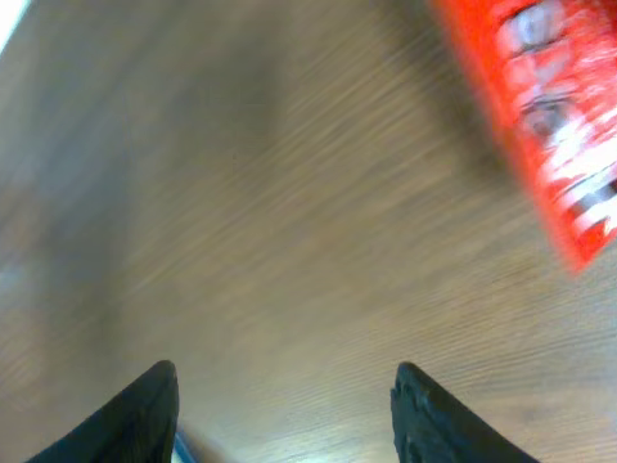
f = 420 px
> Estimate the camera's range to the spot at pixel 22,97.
34.9 centimetres.
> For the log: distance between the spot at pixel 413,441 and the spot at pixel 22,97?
41.3 centimetres.
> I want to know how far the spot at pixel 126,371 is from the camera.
35.4 centimetres.
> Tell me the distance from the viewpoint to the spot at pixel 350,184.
24.2 centimetres.
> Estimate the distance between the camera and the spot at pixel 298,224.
26.0 centimetres.
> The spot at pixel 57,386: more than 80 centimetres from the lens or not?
No.
